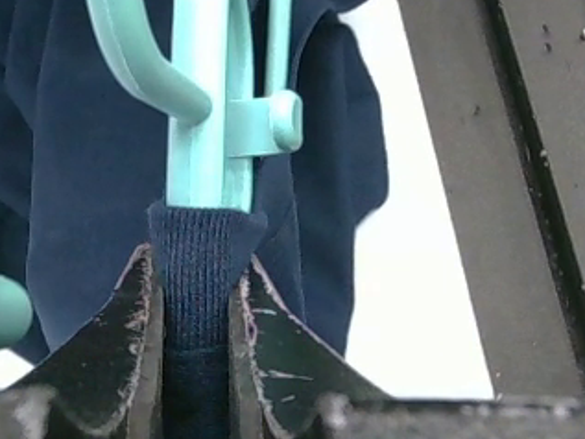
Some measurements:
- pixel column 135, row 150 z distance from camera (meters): 0.275
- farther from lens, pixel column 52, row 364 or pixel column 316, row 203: pixel column 316, row 203
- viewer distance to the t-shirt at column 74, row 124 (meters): 0.277
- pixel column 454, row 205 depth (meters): 0.319
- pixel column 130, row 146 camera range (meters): 0.275
